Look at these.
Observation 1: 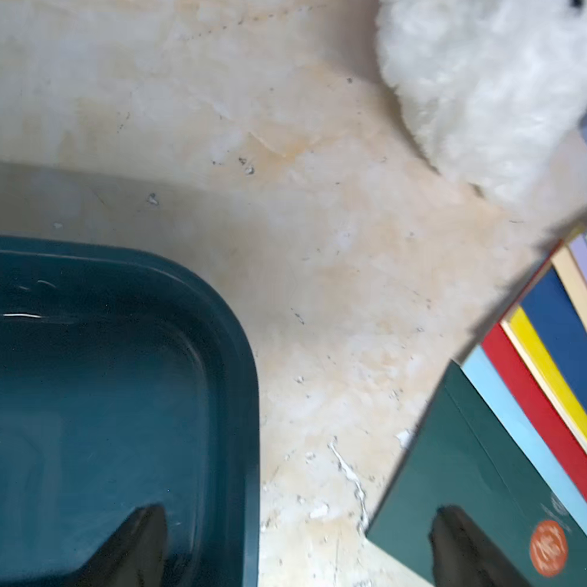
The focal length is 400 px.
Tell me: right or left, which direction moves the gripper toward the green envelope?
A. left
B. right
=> B
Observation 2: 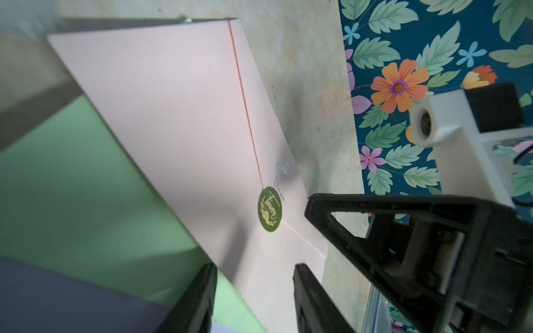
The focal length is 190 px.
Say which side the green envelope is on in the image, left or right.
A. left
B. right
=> A
